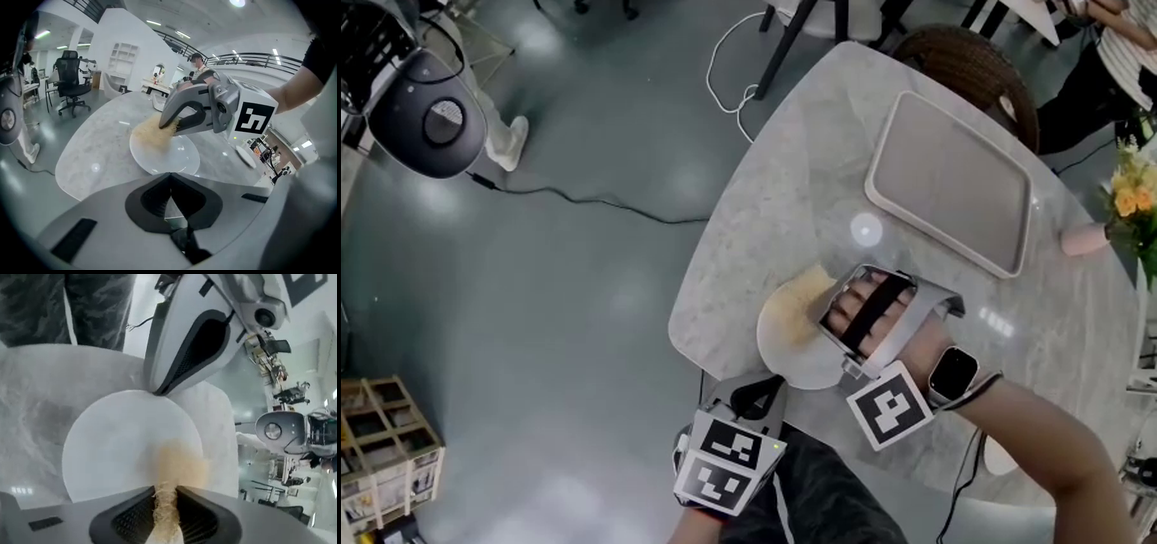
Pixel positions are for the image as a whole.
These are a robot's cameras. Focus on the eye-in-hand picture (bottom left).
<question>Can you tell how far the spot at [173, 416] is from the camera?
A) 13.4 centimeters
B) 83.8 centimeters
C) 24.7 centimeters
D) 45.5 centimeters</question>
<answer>A</answer>
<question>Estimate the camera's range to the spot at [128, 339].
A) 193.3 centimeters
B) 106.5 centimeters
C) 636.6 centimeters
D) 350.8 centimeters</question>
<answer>B</answer>
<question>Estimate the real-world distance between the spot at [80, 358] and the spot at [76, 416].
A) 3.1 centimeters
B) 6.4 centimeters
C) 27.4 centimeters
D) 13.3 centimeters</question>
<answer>B</answer>
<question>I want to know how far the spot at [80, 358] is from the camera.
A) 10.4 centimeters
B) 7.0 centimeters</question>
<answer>A</answer>
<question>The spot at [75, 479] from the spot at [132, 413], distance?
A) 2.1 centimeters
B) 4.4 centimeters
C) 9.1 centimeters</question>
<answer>C</answer>
